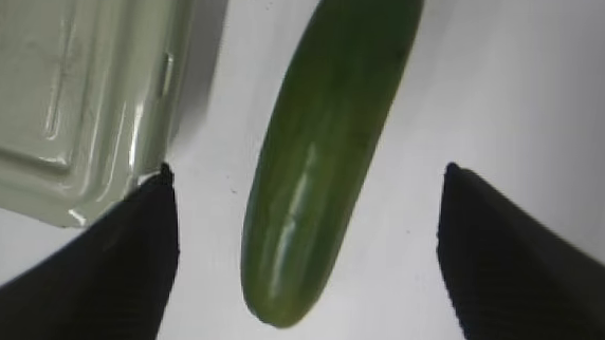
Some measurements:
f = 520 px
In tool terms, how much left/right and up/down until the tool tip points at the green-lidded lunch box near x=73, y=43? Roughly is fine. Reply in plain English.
Aligning the claw with the green-lidded lunch box near x=73, y=43 in the gripper's own frame takes 4 inches to the left and 0 inches up.
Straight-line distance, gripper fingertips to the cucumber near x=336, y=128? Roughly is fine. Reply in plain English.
The straight-line distance between the gripper tips and the cucumber near x=336, y=128 is 4 inches.
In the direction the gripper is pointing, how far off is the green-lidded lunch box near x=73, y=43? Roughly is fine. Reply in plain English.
Along the tool axis, the green-lidded lunch box near x=73, y=43 sits beyond the tool tip by 4 inches.
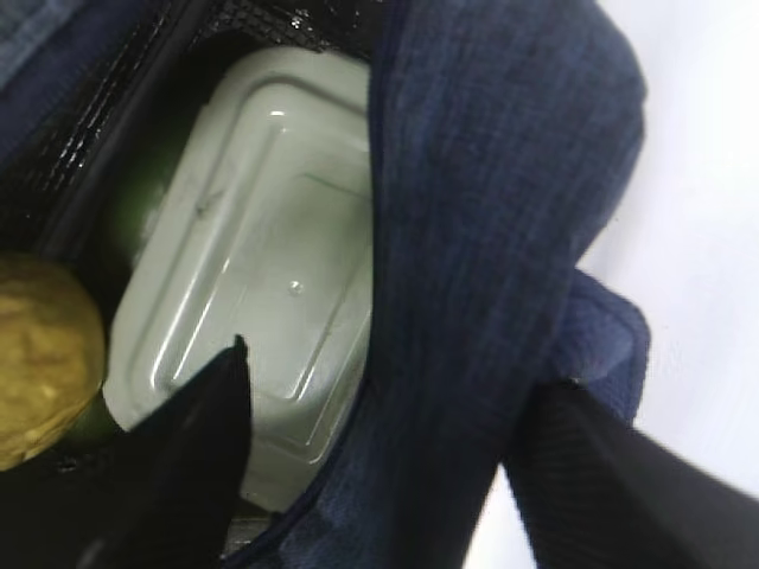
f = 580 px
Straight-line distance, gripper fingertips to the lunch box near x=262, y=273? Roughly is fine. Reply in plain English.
The straight-line distance between the gripper tips and the lunch box near x=262, y=273 is 3 inches.
